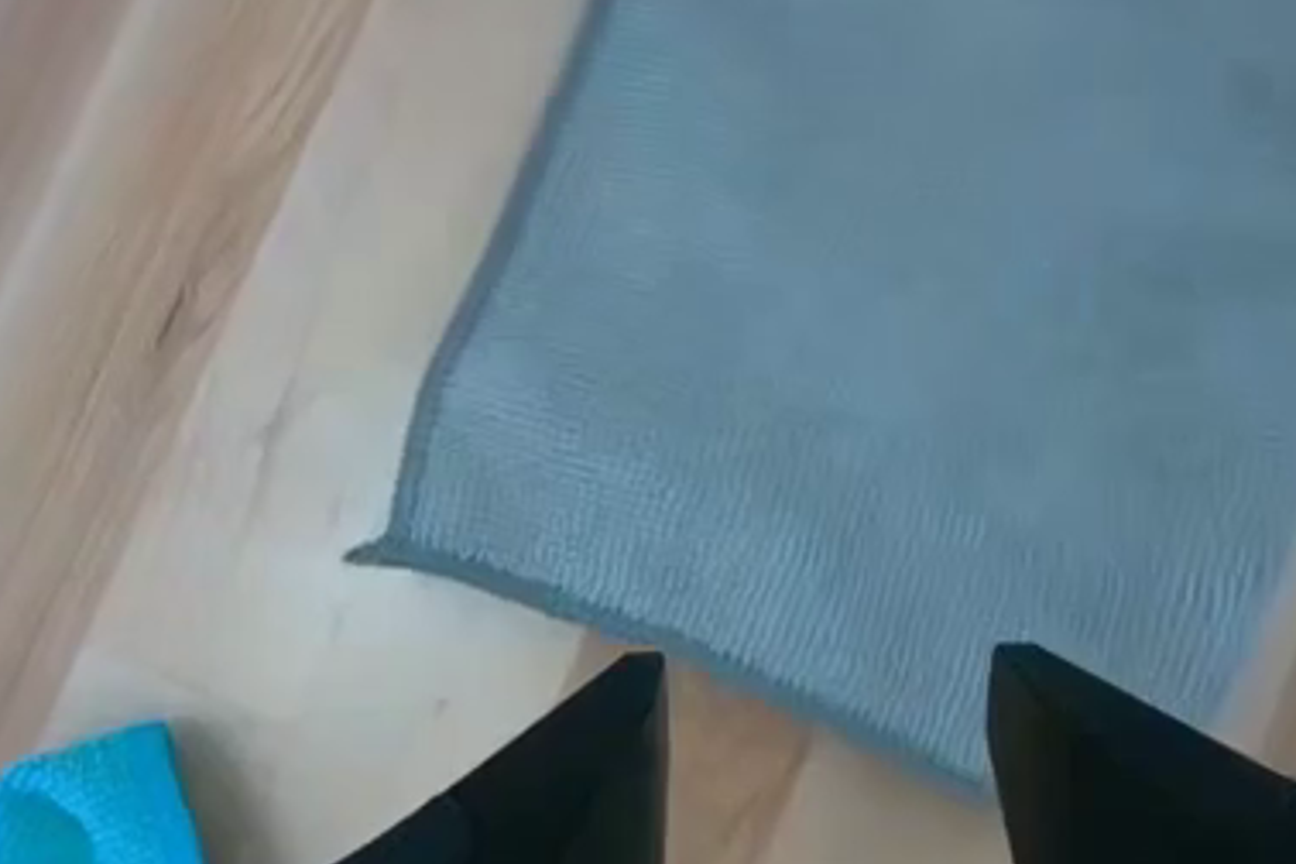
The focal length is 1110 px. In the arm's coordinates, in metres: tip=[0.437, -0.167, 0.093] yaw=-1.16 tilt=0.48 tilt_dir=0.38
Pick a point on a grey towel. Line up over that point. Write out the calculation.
Grey towel: at (972, 234)
Spot straight below the gripper: (772, 676)
Gap right in the picture ≈ 0.038 m
Gap up in the picture ≈ 0.083 m
Picture right, in the arm's axes = (cos(yaw), sin(yaw)) = (cos(-1.16), sin(-1.16)) = (0.399, -0.917)
Picture up, in the arm's axes = (-sin(yaw), cos(yaw)) = (0.917, 0.399)
Move = gap right × picture right + gap up × picture up = 0.038 × (0.399, -0.917) + 0.083 × (0.917, 0.399) = (0.091, -0.002) m
Target = tip + move = (0.437, -0.167) + (0.091, -0.002) = (0.528, -0.169) m
Length of the move = √(0.091² + (-0.002)²) = 0.091 m
Lined up before the move (within 0.02 m)? 0.091 ≥ 0.02, so no
